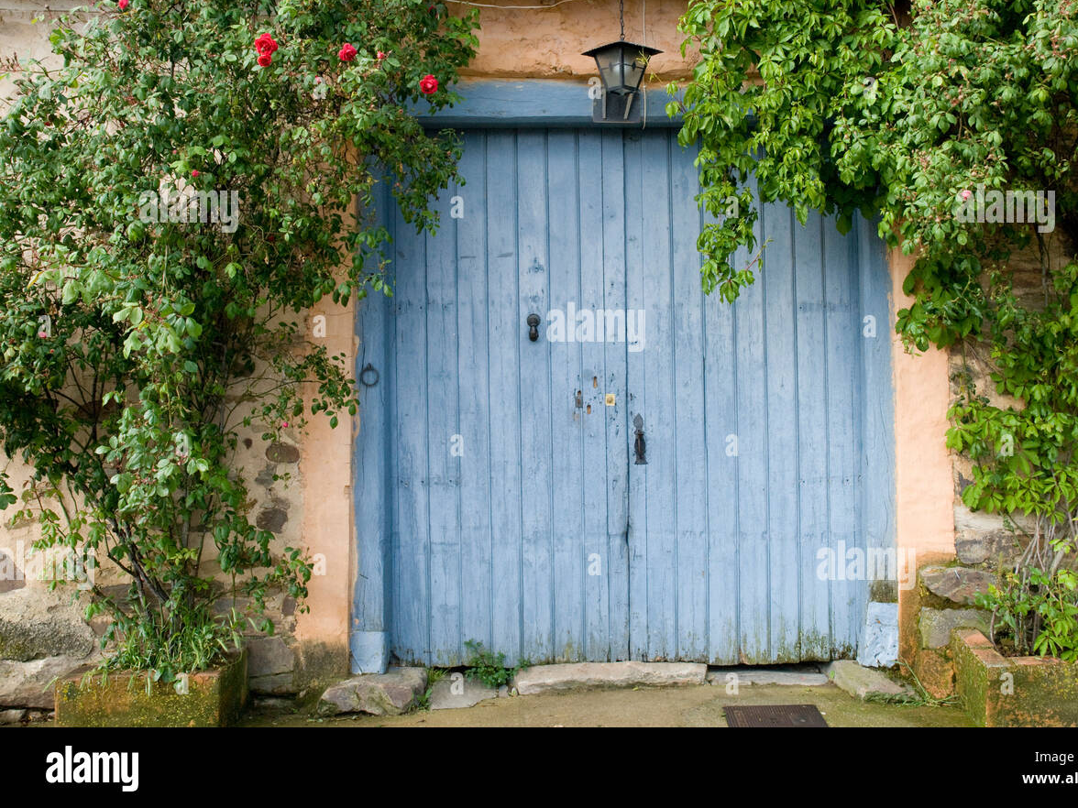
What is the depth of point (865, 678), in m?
3.533
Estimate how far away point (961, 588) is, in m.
3.502
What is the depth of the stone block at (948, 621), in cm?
348.4
